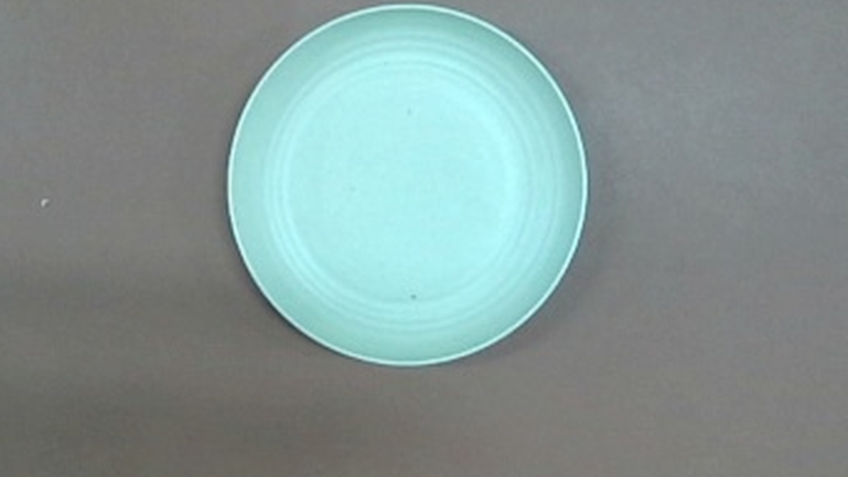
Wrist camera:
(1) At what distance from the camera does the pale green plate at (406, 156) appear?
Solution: Approx. 61.6 cm.
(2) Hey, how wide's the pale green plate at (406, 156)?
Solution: Approx. 22.5 cm.
